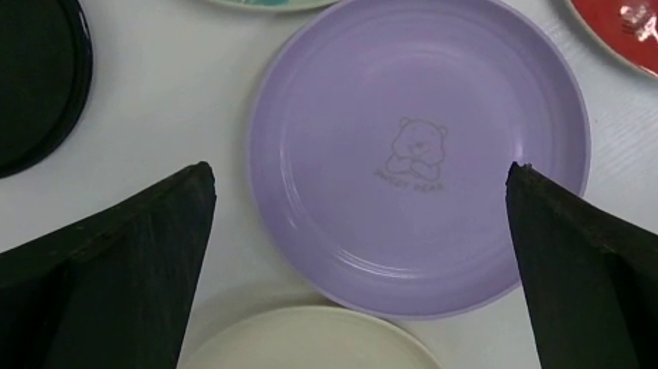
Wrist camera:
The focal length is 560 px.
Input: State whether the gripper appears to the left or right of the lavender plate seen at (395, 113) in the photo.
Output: left
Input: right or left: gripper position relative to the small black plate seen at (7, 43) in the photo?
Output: right
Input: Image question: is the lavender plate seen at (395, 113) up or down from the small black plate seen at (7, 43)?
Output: down
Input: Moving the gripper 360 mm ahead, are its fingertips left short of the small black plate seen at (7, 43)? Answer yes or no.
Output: no
